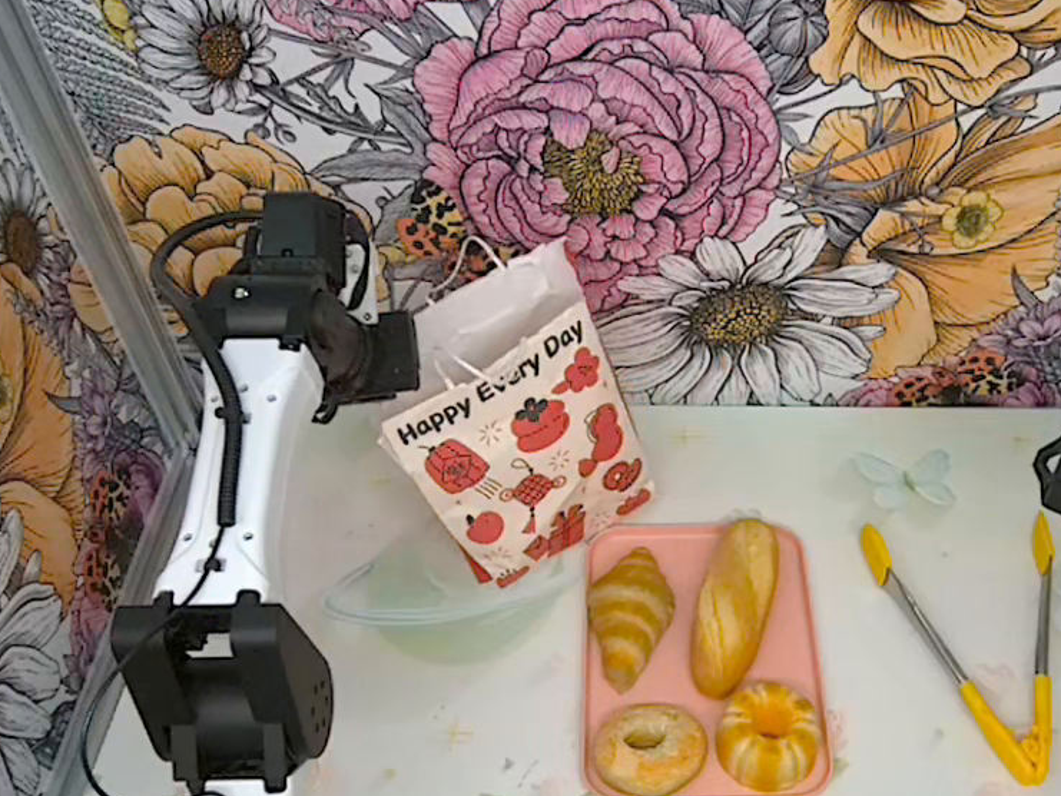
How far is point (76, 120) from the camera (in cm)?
99.4
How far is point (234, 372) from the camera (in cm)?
66.5
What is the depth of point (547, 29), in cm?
93.6
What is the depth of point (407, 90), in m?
0.978
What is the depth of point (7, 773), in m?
0.940
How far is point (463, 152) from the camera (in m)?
1.025
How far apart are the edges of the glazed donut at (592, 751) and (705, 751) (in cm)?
9.7
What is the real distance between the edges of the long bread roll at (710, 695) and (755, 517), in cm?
19.0
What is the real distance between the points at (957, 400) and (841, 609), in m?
0.358
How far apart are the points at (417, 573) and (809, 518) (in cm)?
40.8
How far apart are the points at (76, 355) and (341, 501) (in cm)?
29.1
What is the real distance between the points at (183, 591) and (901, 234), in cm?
77.5
